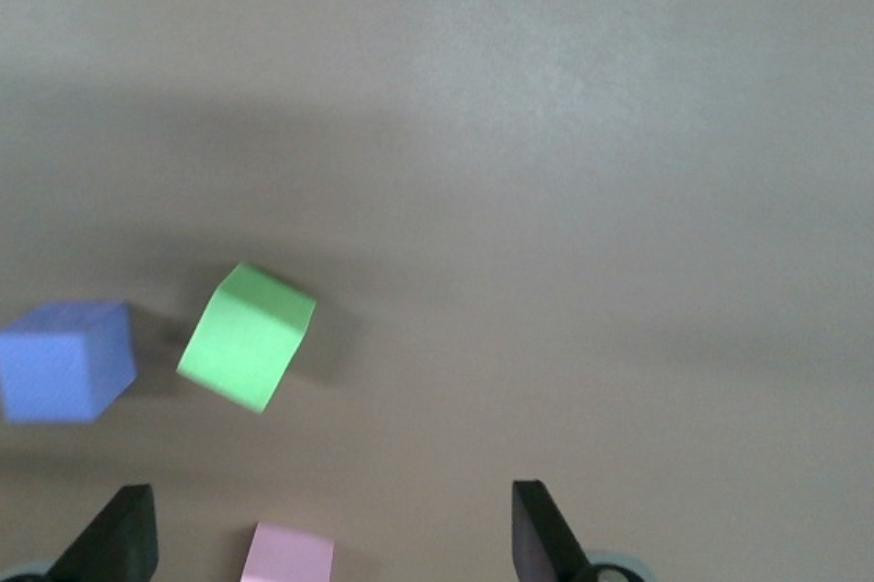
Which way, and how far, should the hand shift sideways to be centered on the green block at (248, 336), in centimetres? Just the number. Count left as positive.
6.4

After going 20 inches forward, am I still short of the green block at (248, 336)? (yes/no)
no

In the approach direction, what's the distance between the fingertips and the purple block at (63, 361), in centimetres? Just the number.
20.9

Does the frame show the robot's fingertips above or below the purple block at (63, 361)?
below

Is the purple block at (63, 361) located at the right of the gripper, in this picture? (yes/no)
no

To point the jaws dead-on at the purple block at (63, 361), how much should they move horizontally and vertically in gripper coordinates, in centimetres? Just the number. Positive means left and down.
[18.0, 2.1]

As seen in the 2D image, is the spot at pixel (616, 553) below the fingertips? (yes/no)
yes

